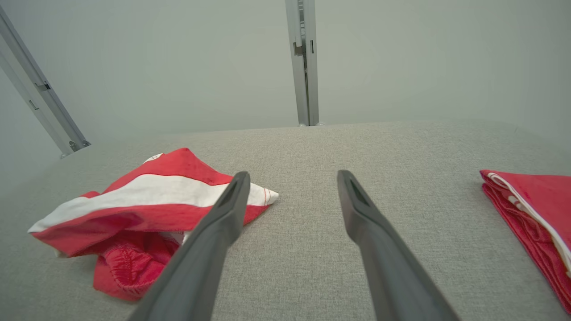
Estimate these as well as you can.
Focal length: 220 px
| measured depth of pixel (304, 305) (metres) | 0.187 |
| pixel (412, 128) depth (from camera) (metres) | 0.420 |
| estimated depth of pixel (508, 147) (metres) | 0.332 |
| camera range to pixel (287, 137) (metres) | 0.440 |
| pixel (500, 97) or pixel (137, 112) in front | pixel (500, 97) |
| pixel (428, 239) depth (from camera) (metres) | 0.217 |
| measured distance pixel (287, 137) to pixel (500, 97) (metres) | 0.671 |
